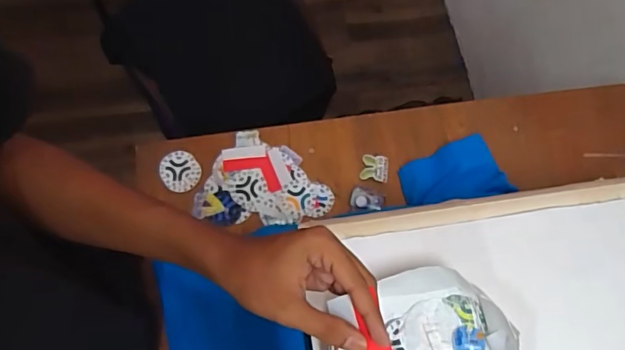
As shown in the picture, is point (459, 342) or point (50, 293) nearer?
point (50, 293)

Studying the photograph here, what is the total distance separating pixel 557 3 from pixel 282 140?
138.1 cm

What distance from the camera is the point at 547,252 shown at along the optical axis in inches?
22.48

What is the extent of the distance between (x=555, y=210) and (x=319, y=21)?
54.12 inches

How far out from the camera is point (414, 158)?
0.77 meters

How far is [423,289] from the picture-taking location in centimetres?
55.0

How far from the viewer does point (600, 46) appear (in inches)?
66.31

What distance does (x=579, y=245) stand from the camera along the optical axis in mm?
574

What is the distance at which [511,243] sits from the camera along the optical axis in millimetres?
573

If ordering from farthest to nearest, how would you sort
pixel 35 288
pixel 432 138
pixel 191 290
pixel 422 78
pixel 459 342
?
pixel 422 78 > pixel 432 138 > pixel 191 290 > pixel 459 342 > pixel 35 288

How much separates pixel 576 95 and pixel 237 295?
2.349 feet

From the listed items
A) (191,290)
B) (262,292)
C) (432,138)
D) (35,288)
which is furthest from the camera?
(432,138)

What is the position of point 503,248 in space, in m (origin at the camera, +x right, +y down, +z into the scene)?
(0.225, 0.087, 0.571)

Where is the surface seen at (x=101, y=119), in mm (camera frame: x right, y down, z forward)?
(-730, -193, 1674)

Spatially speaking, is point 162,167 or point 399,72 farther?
point 399,72

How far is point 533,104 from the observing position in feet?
2.65

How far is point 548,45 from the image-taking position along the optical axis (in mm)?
1760

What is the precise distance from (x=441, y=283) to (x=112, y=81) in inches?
59.00

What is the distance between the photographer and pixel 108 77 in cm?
169.7

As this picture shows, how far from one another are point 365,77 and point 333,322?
4.699ft

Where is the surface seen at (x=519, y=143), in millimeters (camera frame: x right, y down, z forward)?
(344, -52, 803)

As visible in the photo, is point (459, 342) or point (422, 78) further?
point (422, 78)

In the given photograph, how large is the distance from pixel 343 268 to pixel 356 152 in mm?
425
